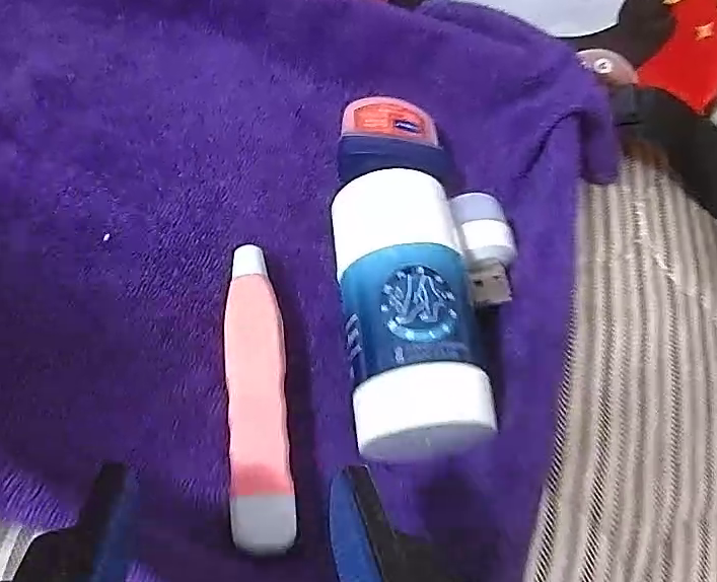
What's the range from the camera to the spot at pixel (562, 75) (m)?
Maybe 0.213 metres.

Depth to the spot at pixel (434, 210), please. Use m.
The depth is 0.172 metres.

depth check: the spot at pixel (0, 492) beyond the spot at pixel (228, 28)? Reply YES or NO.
NO

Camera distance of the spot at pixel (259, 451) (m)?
0.152 metres, roughly.

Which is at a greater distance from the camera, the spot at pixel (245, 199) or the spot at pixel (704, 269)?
It would be the spot at pixel (704, 269).

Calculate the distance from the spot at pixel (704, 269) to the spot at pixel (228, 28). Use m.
Somewhere around 0.222 metres.

